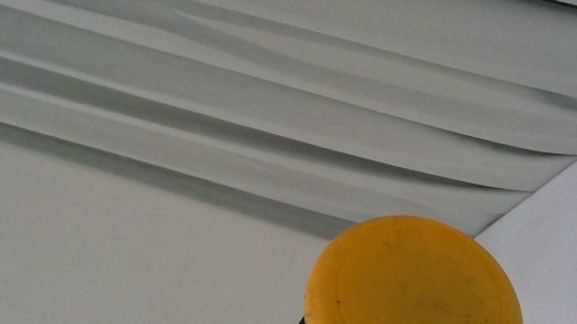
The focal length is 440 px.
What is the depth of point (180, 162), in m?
0.806
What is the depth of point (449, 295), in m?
0.071
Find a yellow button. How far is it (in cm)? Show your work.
Pixel: (412, 314)
Endpoints: (305, 319), (521, 319)
Apparent span = 521 - 305 = 216 px
Physical span ≈ 3.5 cm
Distance = focal length · physical span / apparent span = 440 · 3.5 / 216 = 7.1 cm
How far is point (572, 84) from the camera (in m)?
0.446
